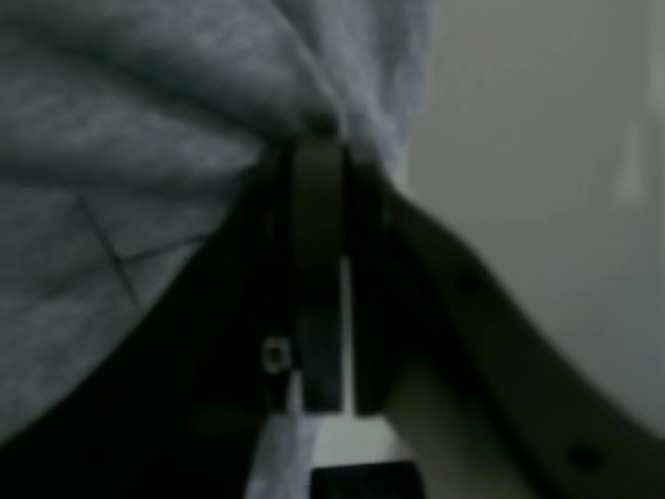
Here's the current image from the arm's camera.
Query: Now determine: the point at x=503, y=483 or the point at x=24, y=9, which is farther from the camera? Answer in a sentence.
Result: Out of the point at x=503, y=483 and the point at x=24, y=9, the one further from the camera is the point at x=24, y=9.
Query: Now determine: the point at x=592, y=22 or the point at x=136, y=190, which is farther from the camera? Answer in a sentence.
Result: Out of the point at x=592, y=22 and the point at x=136, y=190, the one further from the camera is the point at x=592, y=22.
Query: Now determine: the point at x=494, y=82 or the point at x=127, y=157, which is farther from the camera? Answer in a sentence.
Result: Out of the point at x=494, y=82 and the point at x=127, y=157, the one further from the camera is the point at x=494, y=82.
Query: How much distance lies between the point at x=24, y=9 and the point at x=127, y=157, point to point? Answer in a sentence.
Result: Between the point at x=24, y=9 and the point at x=127, y=157, the distance is 1.3 in.
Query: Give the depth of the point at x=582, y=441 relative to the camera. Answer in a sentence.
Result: The range from the camera to the point at x=582, y=441 is 2.4 in.
